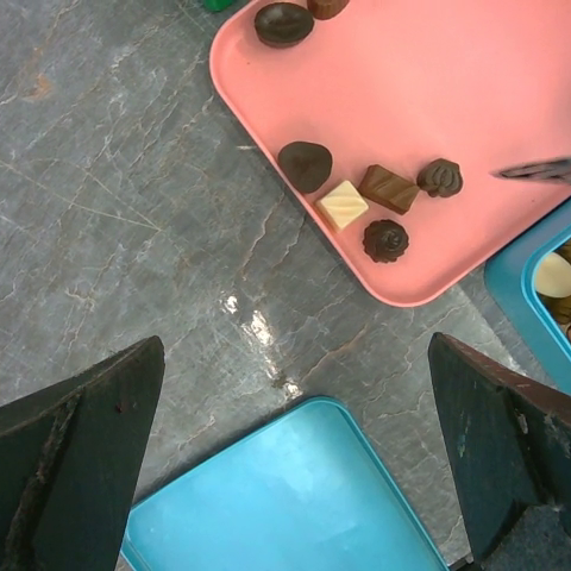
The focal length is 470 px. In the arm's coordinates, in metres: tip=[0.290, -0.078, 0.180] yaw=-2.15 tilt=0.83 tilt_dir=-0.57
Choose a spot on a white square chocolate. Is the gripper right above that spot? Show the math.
White square chocolate: pixel (343, 205)
Going straight down, the gripper lands at: (301, 301)
Offset right in the image ≈ 0.027 m
Offset up in the image ≈ 0.063 m
Image right, in the arm's axes = (cos(yaw), sin(yaw)) = (cos(-2.15), sin(-2.15)) = (-0.547, -0.837)
Image up, in the arm's axes = (-sin(yaw), cos(yaw)) = (0.837, -0.547)
Move = offset right × image right + offset up × image up = 0.027 × (-0.547, -0.837) + 0.063 × (0.837, -0.547) = (0.038, -0.057) m
Target = tip + move = (0.290, -0.078) + (0.038, -0.057) = (0.328, -0.135) m
Distance to move = √(0.038² + (-0.057)²) = 0.069 m
Lined up (within 0.02 m)? 0.069 ≥ 0.02, so no
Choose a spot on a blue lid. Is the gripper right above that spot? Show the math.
Blue lid: pixel (300, 496)
Going straight down, the gripper lands at: (301, 301)
Offset right in the image ≈ -0.001 m
Offset up in the image ≈ -0.138 m
Image right, in the arm's axes = (cos(yaw), sin(yaw)) = (cos(-2.15), sin(-2.15)) = (-0.547, -0.837)
Image up, in the arm's axes = (-sin(yaw), cos(yaw)) = (0.837, -0.547)
Move = offset right × image right + offset up × image up = -0.001 × (-0.547, -0.837) + (-0.138) × (0.837, -0.547) = (-0.115, 0.076) m
Target = tip + move = (0.290, -0.078) + (-0.115, 0.076) = (0.175, -0.002) m
Distance to move = √((-0.115)² + 0.076²) = 0.138 m
Lined up (within 0.02 m)? 0.138 ≥ 0.02, so no
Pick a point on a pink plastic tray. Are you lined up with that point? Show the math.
Pink plastic tray: pixel (401, 83)
Going straight down, the gripper lands at: (301, 301)
Offset right in the image ≈ 0.067 m
Offset up in the image ≈ 0.144 m
Image right, in the arm's axes = (cos(yaw), sin(yaw)) = (cos(-2.15), sin(-2.15)) = (-0.547, -0.837)
Image up, in the arm's axes = (-sin(yaw), cos(yaw)) = (0.837, -0.547)
Move = offset right × image right + offset up × image up = 0.067 × (-0.547, -0.837) + 0.144 × (0.837, -0.547) = (0.084, -0.135) m
Target = tip + move = (0.290, -0.078) + (0.084, -0.135) = (0.374, -0.213) m
Distance to move = √(0.084² + (-0.135)²) = 0.159 m
Lined up (within 0.02 m)? 0.159 ≥ 0.02, so no
